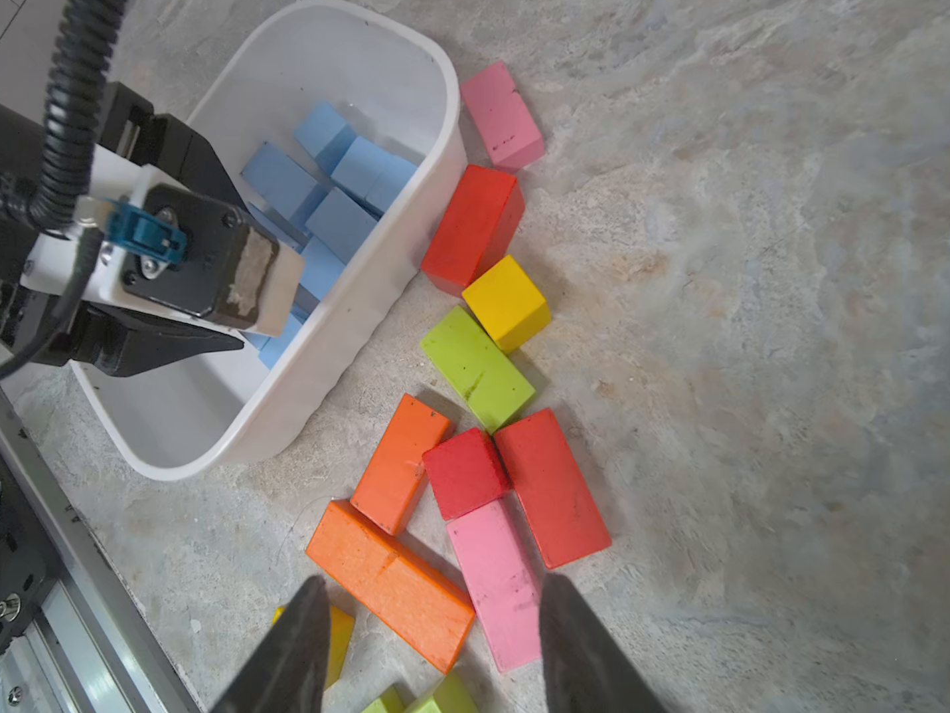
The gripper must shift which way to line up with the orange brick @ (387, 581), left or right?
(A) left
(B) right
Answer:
(A)
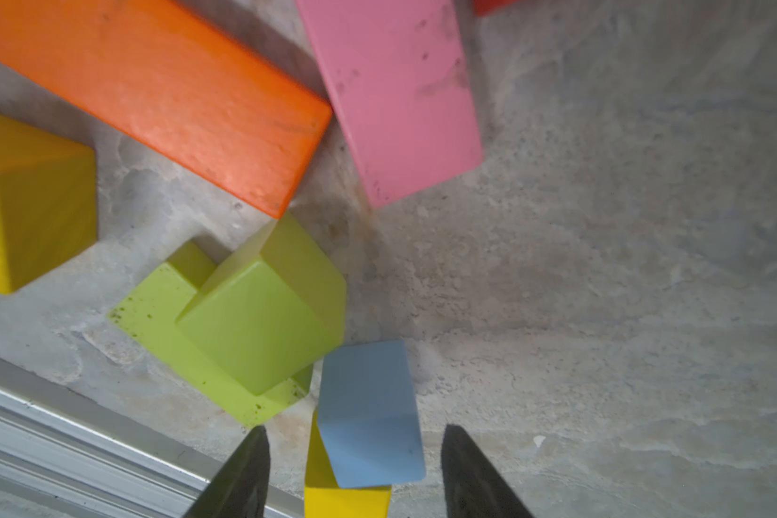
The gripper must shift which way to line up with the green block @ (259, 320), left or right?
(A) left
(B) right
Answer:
(A)
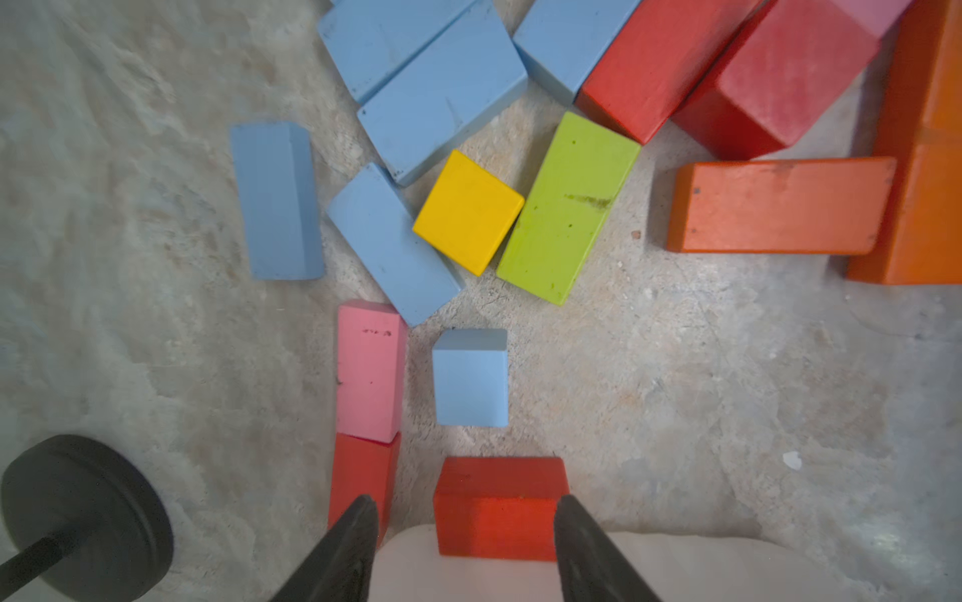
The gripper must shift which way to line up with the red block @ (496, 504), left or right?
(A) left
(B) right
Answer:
(B)
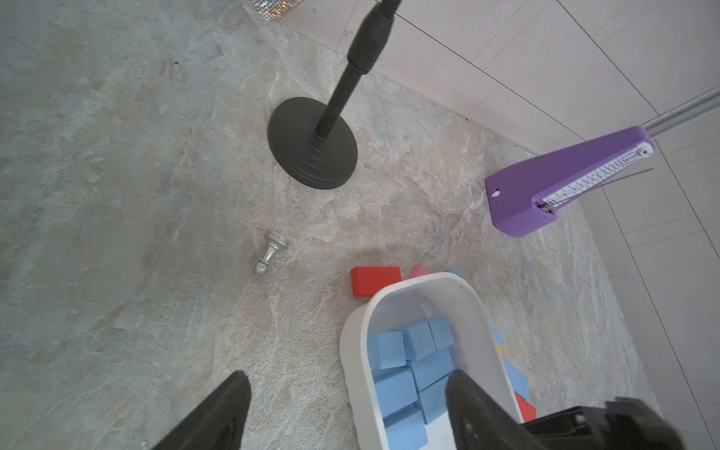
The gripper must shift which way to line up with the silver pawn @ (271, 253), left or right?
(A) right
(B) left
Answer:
(B)
